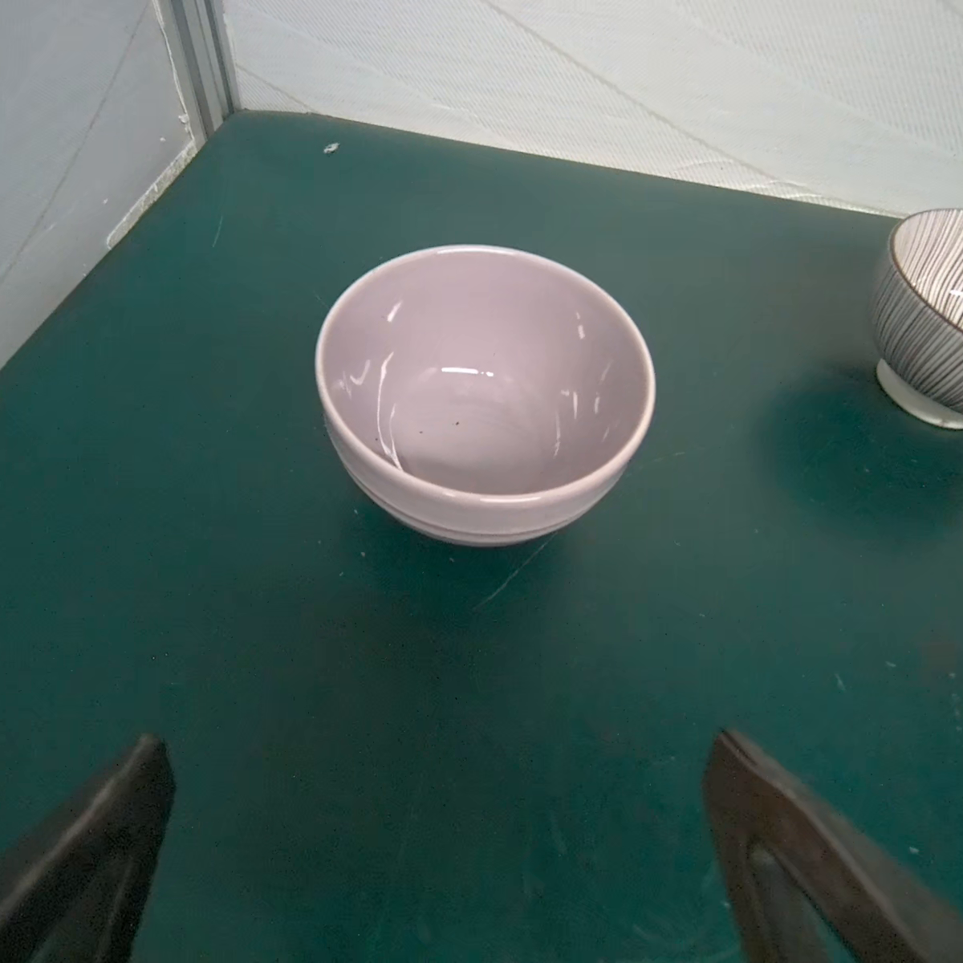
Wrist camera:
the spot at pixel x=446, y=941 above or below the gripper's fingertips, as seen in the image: below
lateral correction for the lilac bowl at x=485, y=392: 2.3 cm to the right
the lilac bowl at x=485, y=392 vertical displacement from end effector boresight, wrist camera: 0.8 cm up
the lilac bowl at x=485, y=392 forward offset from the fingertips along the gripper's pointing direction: 16.2 cm
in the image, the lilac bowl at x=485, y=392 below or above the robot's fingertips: above
